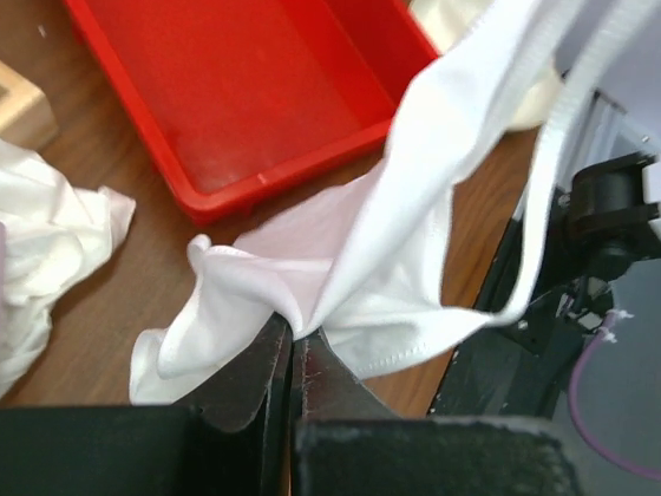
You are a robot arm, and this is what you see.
**Question:** Which of the spot at pixel (7, 195) and the spot at pixel (327, 24) is at the front, depth-wise? Answer in a sentence.
**Answer:** The spot at pixel (7, 195) and the spot at pixel (327, 24) differ in depth, and the closer of them is the spot at pixel (7, 195).

**Question:** Where along the depth axis is the spot at pixel (248, 372), counting from the camera? Measure in m. Use a full sentence.
**Answer:** The camera's distance to the spot at pixel (248, 372) comes out to 0.091 m.

**Question:** What's the range from the camera to the spot at pixel (622, 302)? Measure in m. Tell me briefly.
**Answer:** The depth of the spot at pixel (622, 302) is 0.510 m.

**Question:** Need to know if the spot at pixel (506, 194) is further from the camera than the spot at pixel (161, 293). Return a boolean.
**Answer:** True

**Question:** Find the depth of the spot at pixel (642, 348). Measure in m. Tell me briefly.
**Answer:** The depth of the spot at pixel (642, 348) is 0.496 m.

**Question:** For the log: distance between the spot at pixel (642, 348) and the spot at pixel (248, 372)? Measure in m. Answer in a sentence.
**Answer:** The segment joining the spot at pixel (642, 348) and the spot at pixel (248, 372) has a length of 0.543 m.

